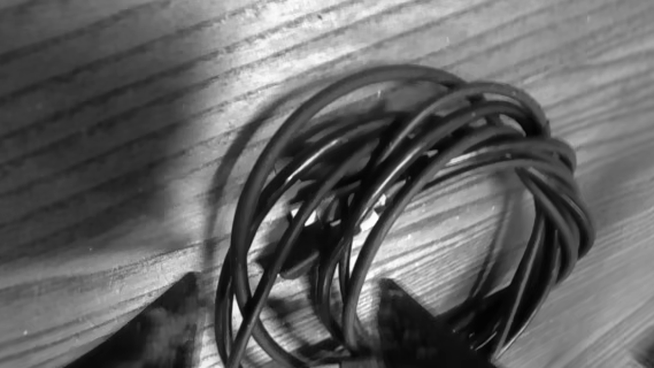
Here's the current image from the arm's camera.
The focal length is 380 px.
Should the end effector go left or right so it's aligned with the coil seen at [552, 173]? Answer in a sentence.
The lateral correction needed for the coil seen at [552, 173] is to the right.
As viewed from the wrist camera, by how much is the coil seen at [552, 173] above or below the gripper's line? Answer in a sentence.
In the wrist view, the vertical jog that puts the tool tip in line with the coil seen at [552, 173] is 13 millimetres up.
